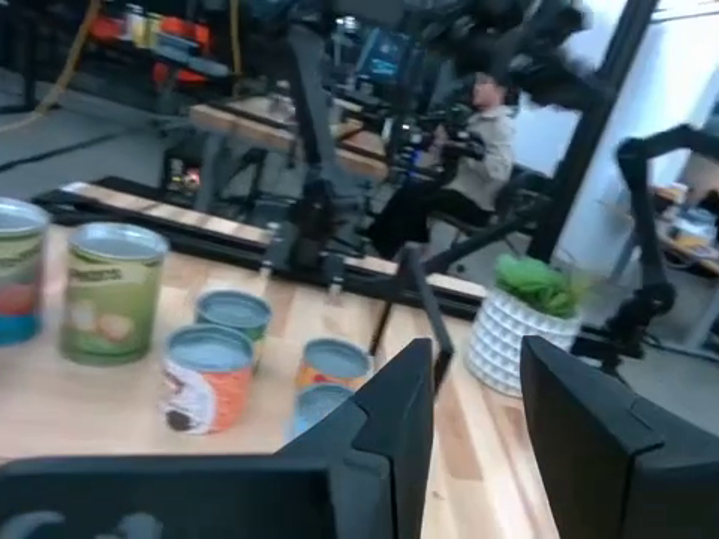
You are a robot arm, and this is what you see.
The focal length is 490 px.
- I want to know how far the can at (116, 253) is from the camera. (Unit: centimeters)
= 35.9
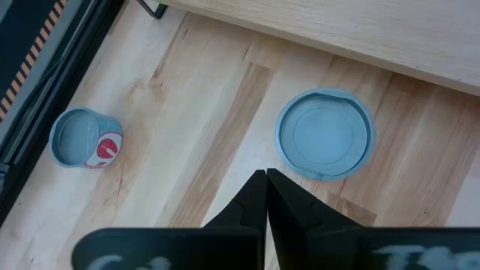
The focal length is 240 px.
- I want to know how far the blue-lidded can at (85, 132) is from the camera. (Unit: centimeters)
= 25.2
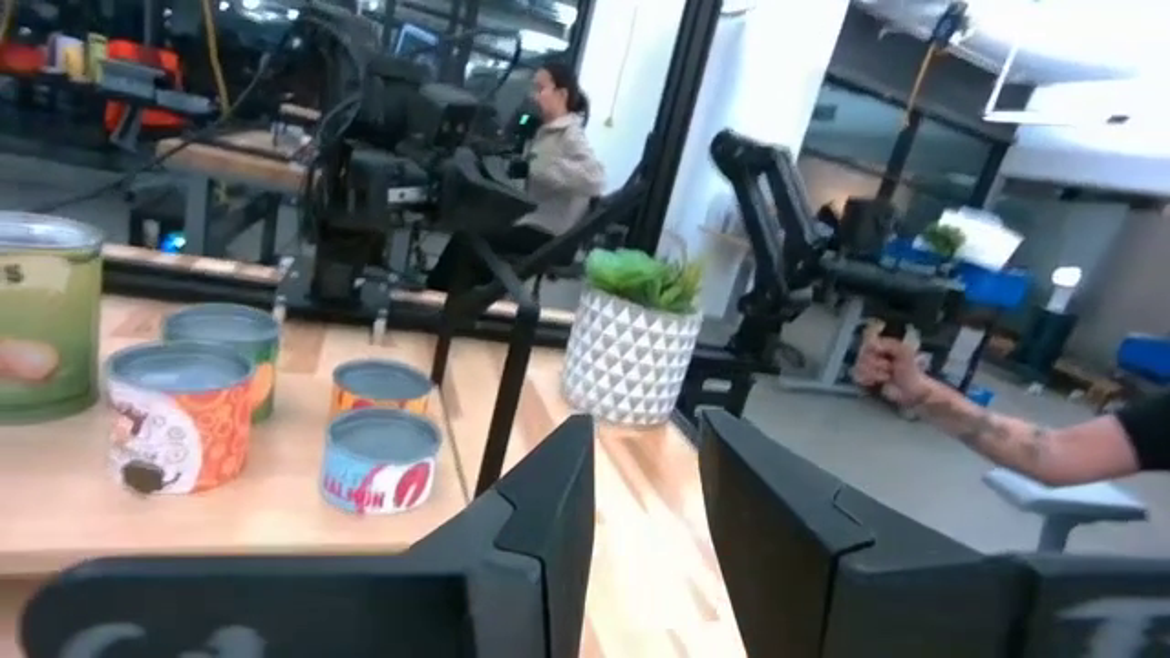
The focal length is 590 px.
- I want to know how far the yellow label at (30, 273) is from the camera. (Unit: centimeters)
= 29.2
